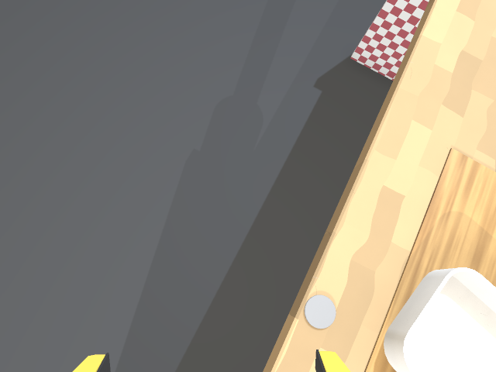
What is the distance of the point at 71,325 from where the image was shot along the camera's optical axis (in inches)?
32.29

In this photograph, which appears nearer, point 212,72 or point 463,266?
point 463,266

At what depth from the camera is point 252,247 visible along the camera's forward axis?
3.027 ft

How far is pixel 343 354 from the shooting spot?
27.8 cm

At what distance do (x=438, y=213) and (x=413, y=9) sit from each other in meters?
0.779

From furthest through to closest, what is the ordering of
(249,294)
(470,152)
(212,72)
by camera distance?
(212,72)
(249,294)
(470,152)

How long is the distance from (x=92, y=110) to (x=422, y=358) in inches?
37.57

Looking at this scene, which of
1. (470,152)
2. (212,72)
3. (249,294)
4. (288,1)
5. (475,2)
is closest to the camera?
(470,152)

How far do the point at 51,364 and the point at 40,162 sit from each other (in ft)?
1.579

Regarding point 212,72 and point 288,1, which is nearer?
point 212,72

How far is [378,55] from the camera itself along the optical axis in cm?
106.8

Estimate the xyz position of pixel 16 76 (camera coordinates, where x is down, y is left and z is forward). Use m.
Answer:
(-0.299, 0.633, 0.973)

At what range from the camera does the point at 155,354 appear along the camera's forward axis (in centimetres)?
82.5

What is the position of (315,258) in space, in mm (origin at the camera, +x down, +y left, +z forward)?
(64, -60, 315)

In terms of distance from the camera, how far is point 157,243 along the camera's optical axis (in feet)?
2.937

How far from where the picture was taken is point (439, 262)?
1.007 feet

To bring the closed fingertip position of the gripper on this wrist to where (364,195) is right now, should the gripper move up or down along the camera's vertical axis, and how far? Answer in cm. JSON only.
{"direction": "up", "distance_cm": 6.1}

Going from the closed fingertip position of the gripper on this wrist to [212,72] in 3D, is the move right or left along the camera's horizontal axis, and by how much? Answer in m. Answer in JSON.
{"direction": "left", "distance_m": 0.090}

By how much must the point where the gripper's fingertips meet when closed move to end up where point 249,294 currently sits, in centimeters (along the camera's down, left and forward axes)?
(20.2, -1.8, 74.7)

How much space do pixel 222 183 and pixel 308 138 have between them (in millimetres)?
285

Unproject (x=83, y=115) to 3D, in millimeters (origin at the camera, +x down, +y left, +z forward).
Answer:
(-190, 444, 966)

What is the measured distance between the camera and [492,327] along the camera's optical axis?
0.294 meters

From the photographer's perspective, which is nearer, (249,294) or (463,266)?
(463,266)

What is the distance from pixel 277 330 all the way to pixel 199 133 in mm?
556

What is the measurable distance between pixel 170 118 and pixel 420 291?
2.751ft

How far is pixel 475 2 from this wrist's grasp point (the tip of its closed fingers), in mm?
465

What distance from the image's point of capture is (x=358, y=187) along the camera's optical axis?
320 millimetres
